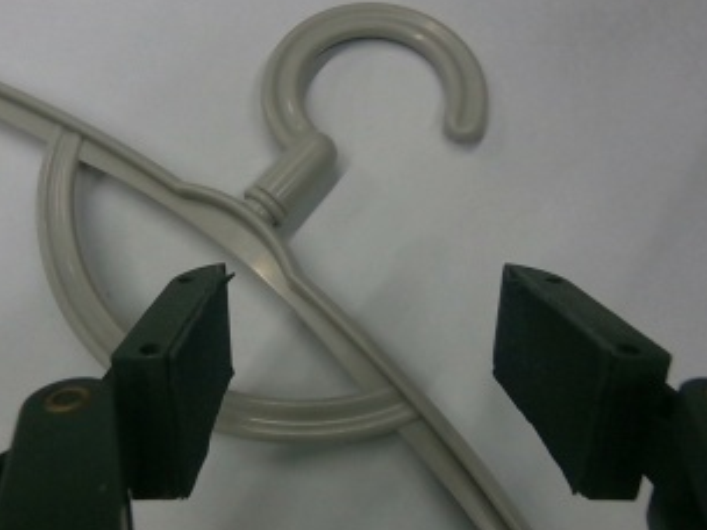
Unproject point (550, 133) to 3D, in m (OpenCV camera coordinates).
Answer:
(0.058, -0.039, 0.152)

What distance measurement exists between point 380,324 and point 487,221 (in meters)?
0.042

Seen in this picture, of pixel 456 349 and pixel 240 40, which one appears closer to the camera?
pixel 456 349

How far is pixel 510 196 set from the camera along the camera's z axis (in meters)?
0.147

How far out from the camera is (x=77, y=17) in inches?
6.37

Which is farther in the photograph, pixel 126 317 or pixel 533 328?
pixel 126 317

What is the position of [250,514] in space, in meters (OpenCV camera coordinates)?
(-0.025, 0.061, 0.121)

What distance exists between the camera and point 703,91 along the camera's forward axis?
0.513 feet

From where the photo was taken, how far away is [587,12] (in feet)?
0.540

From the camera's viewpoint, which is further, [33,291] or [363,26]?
[363,26]

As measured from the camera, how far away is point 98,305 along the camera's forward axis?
0.131 meters

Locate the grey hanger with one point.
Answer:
(180, 201)

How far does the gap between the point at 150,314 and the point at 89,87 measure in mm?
113

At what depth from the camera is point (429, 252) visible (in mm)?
142

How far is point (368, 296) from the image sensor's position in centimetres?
13.8

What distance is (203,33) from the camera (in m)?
0.161

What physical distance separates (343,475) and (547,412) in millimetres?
59

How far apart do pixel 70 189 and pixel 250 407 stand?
0.081 m
